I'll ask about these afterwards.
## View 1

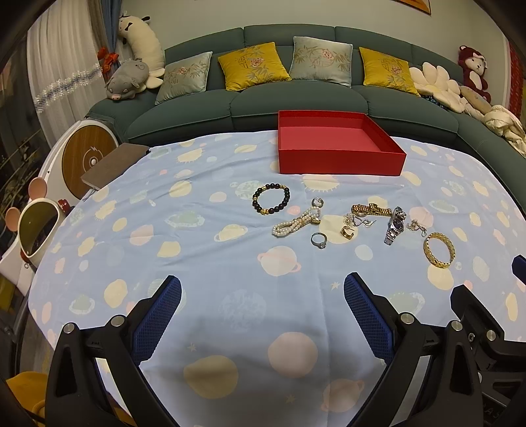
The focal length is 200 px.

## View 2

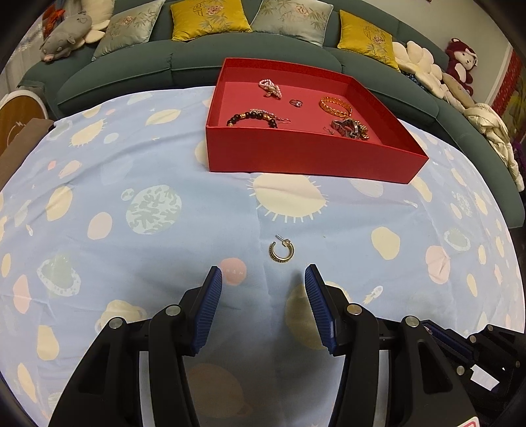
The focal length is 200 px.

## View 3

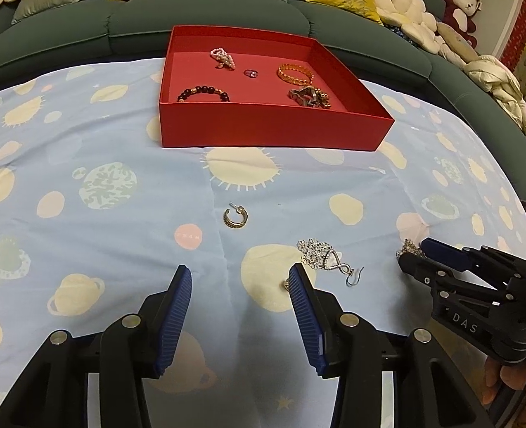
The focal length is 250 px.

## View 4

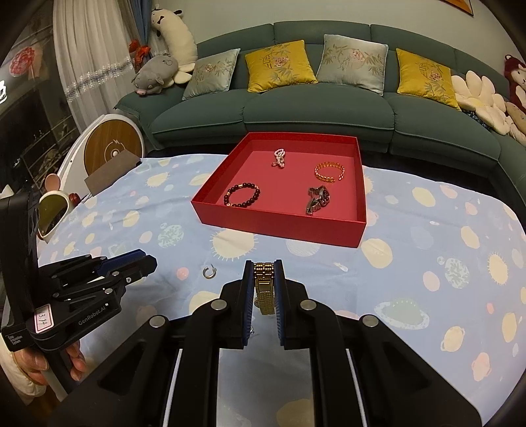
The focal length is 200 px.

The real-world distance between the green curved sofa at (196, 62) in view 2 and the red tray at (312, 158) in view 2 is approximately 740 millimetres.
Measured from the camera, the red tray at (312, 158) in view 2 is 171 millimetres away.
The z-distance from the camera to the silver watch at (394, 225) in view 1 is 240 millimetres.
